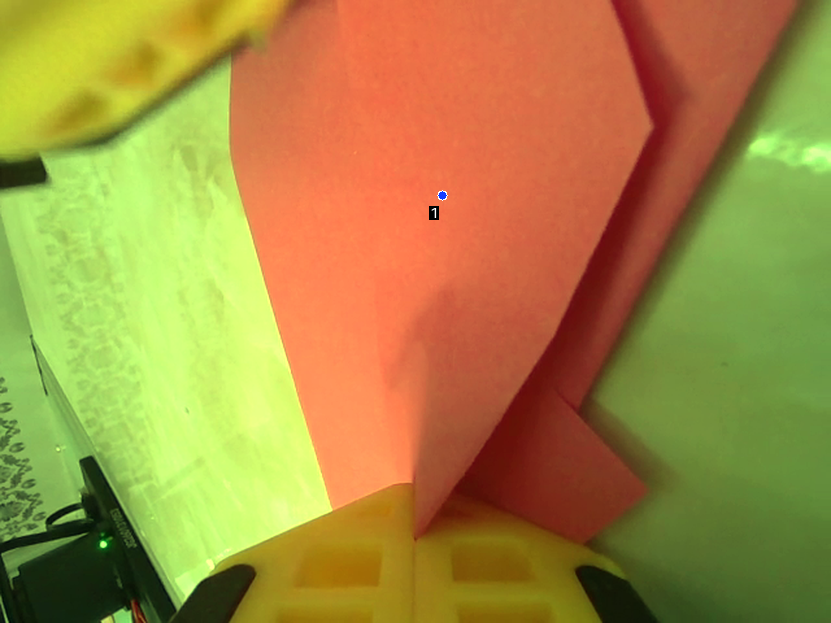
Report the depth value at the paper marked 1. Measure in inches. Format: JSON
{"result_in": 2.7}
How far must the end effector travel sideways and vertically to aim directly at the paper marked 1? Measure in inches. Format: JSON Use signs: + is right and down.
{"right_in": 0.1, "down_in": -2.3}
